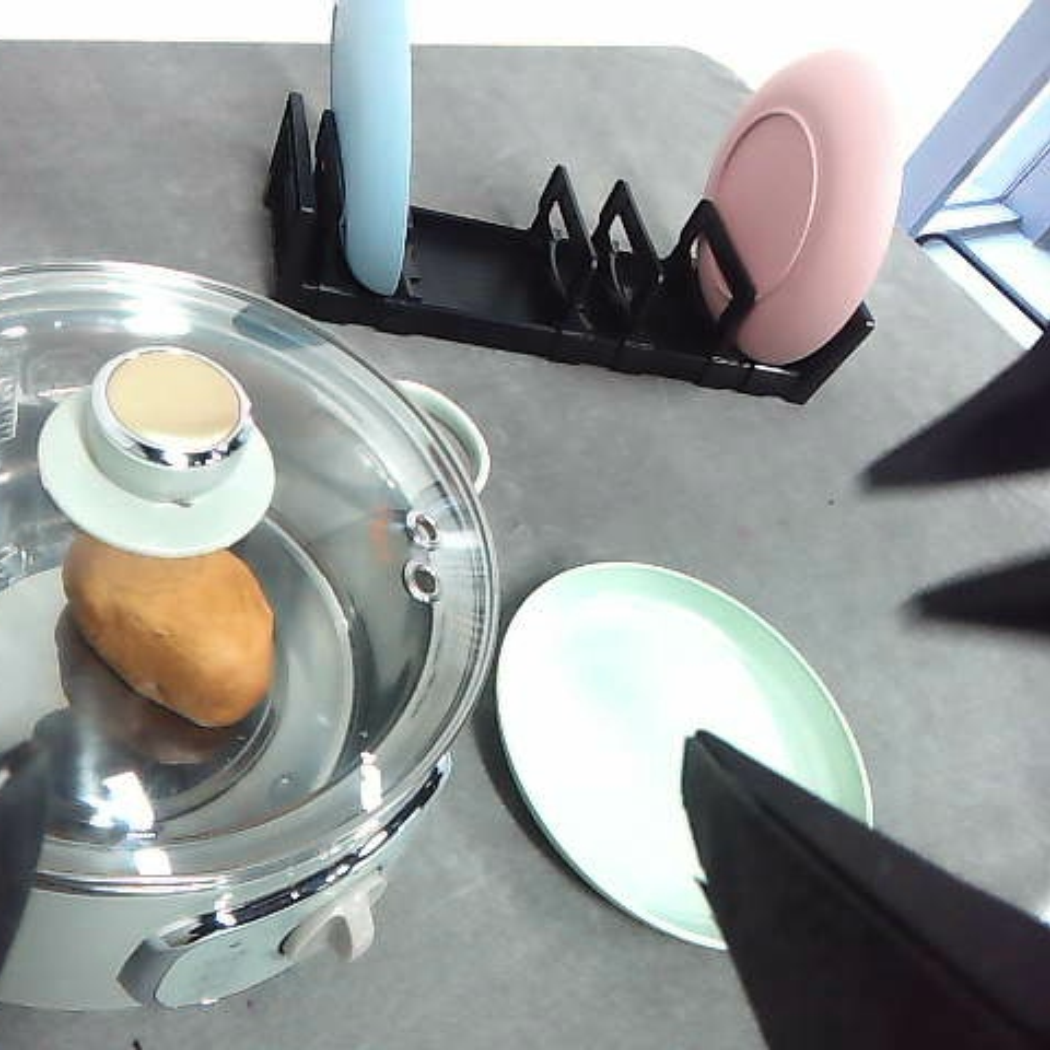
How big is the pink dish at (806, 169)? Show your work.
Actual size ≈ 17.0 cm
Edge pixels: (783, 69), (837, 331)
Size in pixels = √((837 − 783)² + (331 − 69)²) = 268 px
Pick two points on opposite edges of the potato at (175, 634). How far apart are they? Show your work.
Actual size ≈ 7.4 cm
Edge pixels: (75, 622), (272, 646)
Size in pixels = √((272 − 75)² + (646 − 622)²) = 198 px
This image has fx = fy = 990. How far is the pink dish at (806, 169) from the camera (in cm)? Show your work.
Distance from the camera = focal length × actual size / size in pixels = 990 × 17.0 / 268 = 62.8 cm
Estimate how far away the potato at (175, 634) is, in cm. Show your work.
Distance from the camera = focal length × actual size / size in pixels = 990 × 7.4 / 198 = 37.0 cm
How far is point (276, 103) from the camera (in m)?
0.778
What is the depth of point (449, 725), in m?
0.320
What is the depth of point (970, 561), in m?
0.692
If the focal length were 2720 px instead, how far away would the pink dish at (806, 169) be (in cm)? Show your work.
Distance from the camera = focal length × actual size / size in pixels = 2720 × 17.0 / 268 = 172.5 cm
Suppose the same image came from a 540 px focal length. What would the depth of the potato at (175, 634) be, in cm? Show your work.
Distance from the camera = focal length × actual size / size in pixels = 540 × 7.4 / 198 = 20.2 cm
